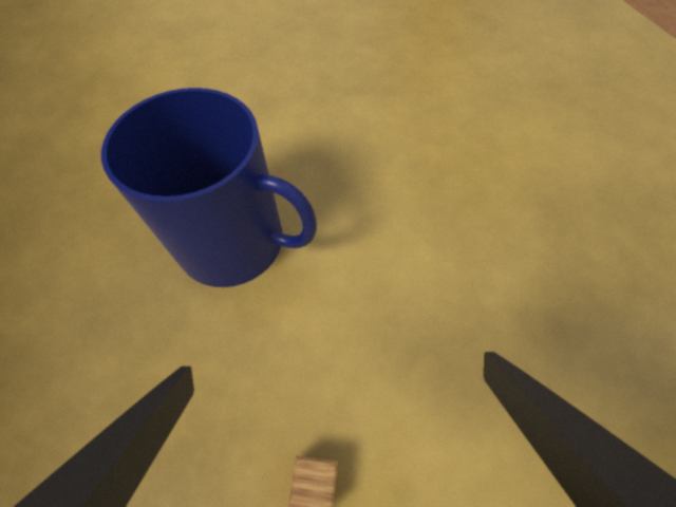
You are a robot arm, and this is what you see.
How much is the distance from the cube @ column 313, row 483 to the mug @ column 194, row 158? Report lengths in cm. Digits only. Answer: 23.8
Based on this photo, what's the distance between the point at column 220, row 388 and the point at column 4, row 404? Report lengths in cm. Digits only. Answer: 14.6
What's the distance to the mug @ column 194, row 158 from the camera position? Report lengths in cm. Digits only. Answer: 29.0
Is it the cube @ column 313, row 483 or the point at column 220, row 388 that's closer to the camera? Answer: cube @ column 313, row 483
Please verify whether the lens is less than 63 cm from the point at column 87, row 344. (Y/N) Answer: Y
What's the camera's distance to the point at column 4, row 404? Report lengths in cm. Digits only. Answer: 25.8
what is distance of the point at column 226, row 470 to the camera
Report lengths in cm. Digits only. Answer: 23.9
